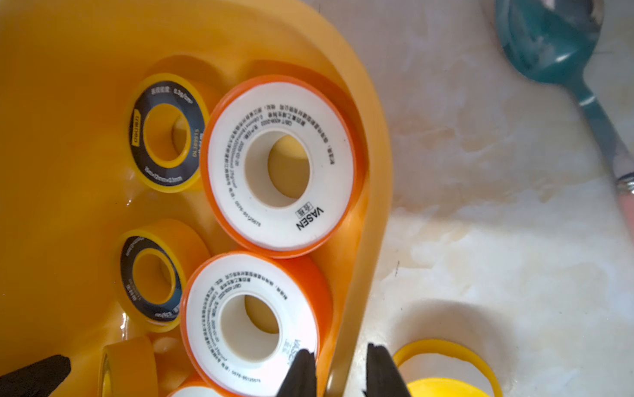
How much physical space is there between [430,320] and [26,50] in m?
0.203

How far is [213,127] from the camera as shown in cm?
13.0

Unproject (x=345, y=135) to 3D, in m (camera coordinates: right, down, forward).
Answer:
(0.012, -0.023, 0.112)

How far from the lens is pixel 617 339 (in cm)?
11.4

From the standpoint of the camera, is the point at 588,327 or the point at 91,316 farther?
the point at 91,316

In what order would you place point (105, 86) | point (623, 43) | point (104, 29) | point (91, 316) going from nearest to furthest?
point (623, 43) < point (104, 29) < point (105, 86) < point (91, 316)

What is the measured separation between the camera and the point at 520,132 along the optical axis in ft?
0.383

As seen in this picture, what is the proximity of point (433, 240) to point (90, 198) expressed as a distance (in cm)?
18.3

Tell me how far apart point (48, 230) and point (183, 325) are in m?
0.082

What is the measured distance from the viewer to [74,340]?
0.573ft

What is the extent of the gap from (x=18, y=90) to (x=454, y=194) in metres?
0.190

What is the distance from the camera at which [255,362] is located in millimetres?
140

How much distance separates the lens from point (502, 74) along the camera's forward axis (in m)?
0.116

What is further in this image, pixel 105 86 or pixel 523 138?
pixel 105 86

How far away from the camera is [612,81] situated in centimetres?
10.4

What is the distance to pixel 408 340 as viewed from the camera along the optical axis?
5.65 inches

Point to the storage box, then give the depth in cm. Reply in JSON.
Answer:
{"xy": [49, 82], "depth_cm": 13.8}

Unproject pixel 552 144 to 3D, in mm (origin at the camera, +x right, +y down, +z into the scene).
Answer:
(99, -21, 113)
